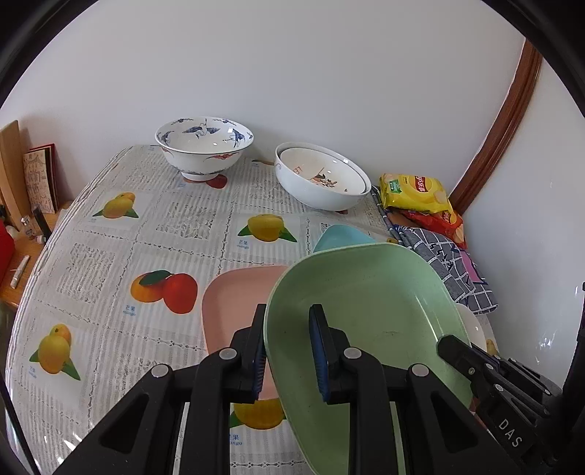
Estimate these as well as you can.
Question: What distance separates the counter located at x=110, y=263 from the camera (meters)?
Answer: 0.220 meters

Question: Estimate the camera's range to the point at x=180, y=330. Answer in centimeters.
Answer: 20.7 centimeters

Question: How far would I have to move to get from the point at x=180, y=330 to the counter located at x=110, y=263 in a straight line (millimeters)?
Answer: 133 millimeters

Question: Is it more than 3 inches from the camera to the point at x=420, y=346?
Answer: Yes

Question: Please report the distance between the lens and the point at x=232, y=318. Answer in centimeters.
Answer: 22.9 centimeters

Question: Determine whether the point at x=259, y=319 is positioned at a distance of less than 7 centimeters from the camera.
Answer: No

